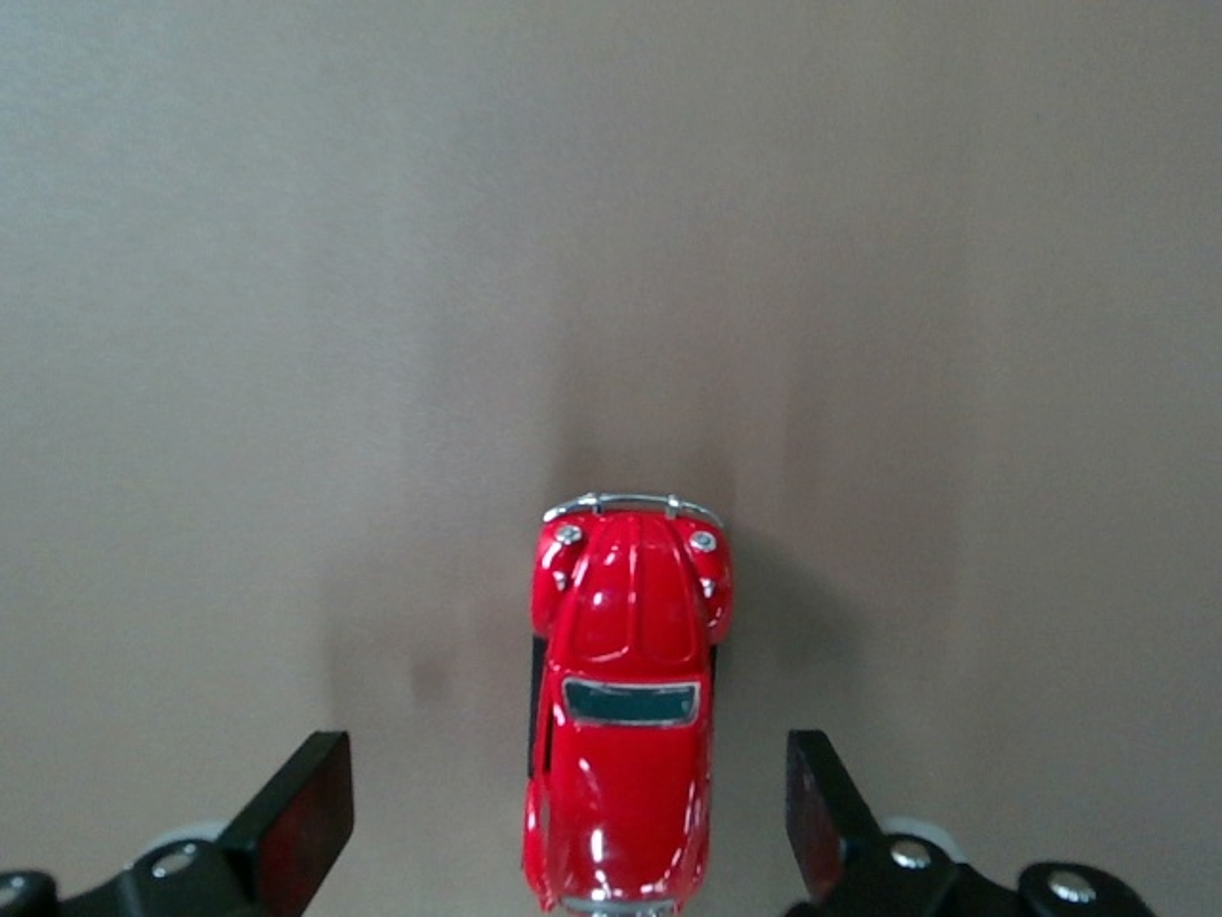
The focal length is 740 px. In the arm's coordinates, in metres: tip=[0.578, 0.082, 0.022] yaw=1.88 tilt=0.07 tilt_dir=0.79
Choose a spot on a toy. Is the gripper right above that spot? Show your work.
Toy: at (625, 717)
Spot straight below the gripper: (570, 746)
Offset right in the picture ≈ 0.012 m
Offset up in the picture ≈ 0.014 m
Picture right, in the arm's axes = (cos(yaw), sin(yaw)) = (cos(1.88), sin(1.88)) = (-0.304, 0.953)
Picture up, in the arm's axes = (-sin(yaw), cos(yaw)) = (-0.953, -0.304)
Move = offset right * picture right + offset up * picture up = 0.012 * (-0.304, 0.953) + 0.014 * (-0.953, -0.304) = (-0.017, 0.007) m
Goal = tip + move = (0.578, 0.082) + (-0.017, 0.007) = (0.561, 0.089) m
Distance to move = sqrt((-0.017)^2 + 0.007^2) = 0.018 m
Lined up (within 0.02 m)? 0.018 < 0.02, so yes
